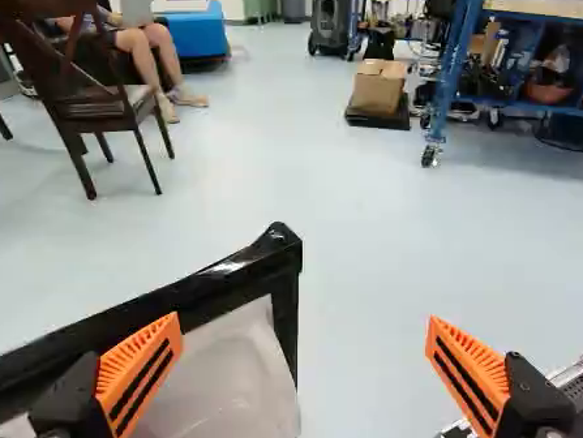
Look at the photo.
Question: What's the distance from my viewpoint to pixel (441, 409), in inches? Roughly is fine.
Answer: 32

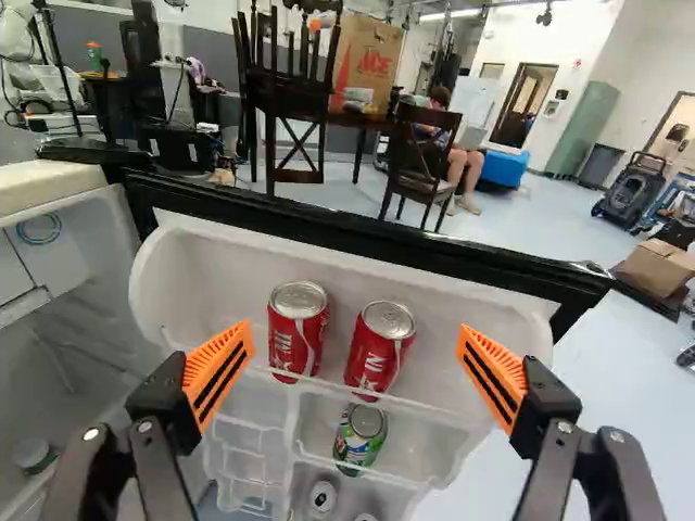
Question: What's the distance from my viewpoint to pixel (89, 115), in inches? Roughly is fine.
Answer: 61

